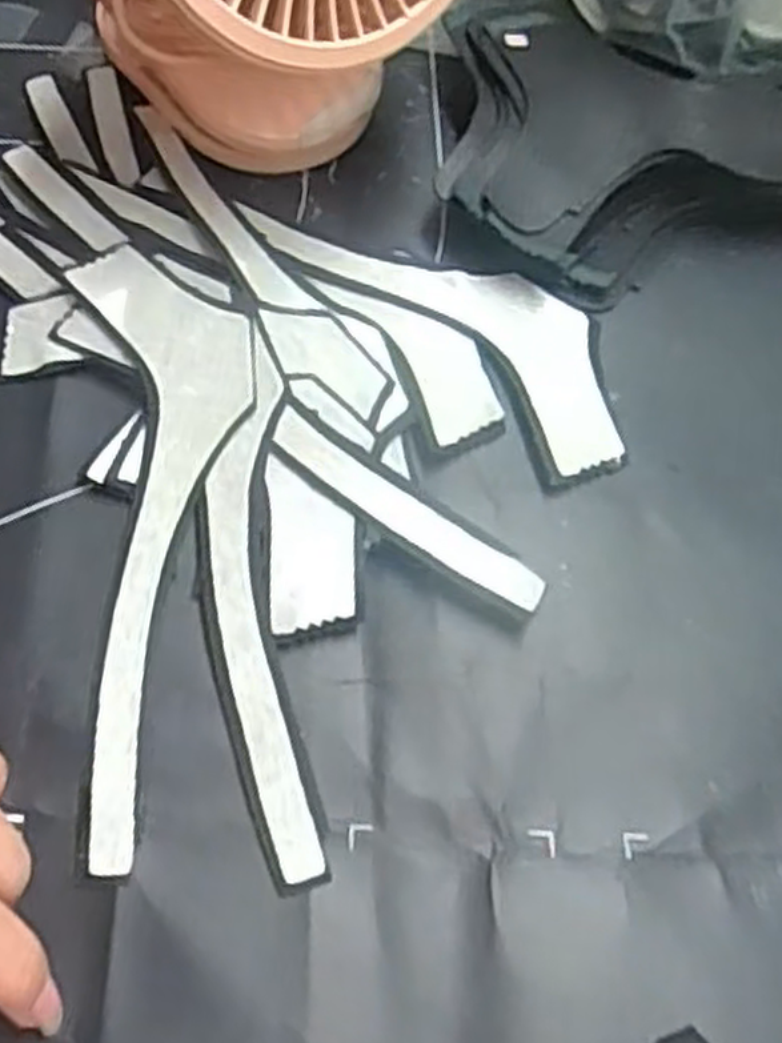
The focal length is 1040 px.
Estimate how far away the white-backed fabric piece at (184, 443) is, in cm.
30.8
